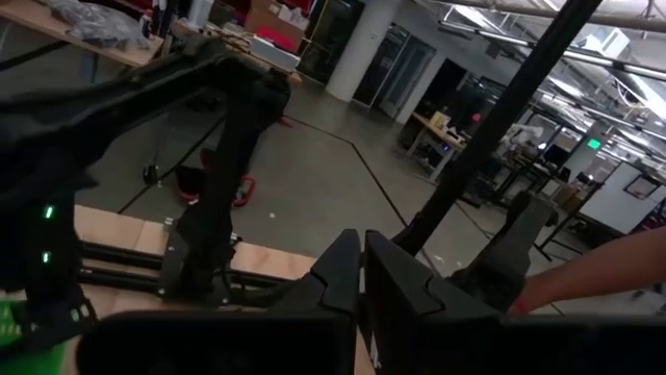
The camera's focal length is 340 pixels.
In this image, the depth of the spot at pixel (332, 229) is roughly 281.3 centimetres.
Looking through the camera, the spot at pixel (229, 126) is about 47.3 centimetres away.
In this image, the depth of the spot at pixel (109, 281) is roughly 54.3 centimetres.
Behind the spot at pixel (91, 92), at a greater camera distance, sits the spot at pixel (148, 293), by 26.1 centimetres.
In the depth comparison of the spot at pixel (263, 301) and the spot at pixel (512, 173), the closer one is the spot at pixel (263, 301).
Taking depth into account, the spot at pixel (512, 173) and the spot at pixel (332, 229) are 384.7 centimetres apart.
